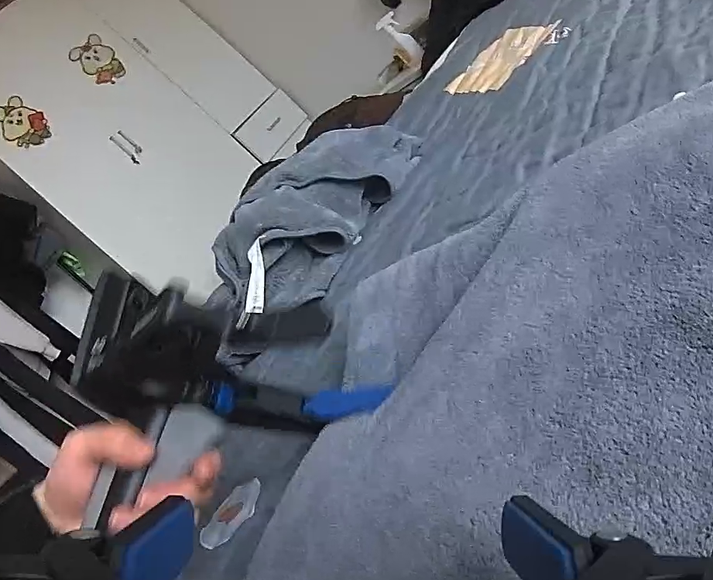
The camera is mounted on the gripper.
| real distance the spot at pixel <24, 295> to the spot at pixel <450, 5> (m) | 1.65 |
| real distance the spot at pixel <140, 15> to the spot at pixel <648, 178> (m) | 2.51 |
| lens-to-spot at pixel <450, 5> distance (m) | 1.45 |
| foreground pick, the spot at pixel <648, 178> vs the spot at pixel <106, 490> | spot at pixel <648, 178> |
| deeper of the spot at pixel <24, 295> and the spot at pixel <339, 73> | spot at pixel <339, 73> |
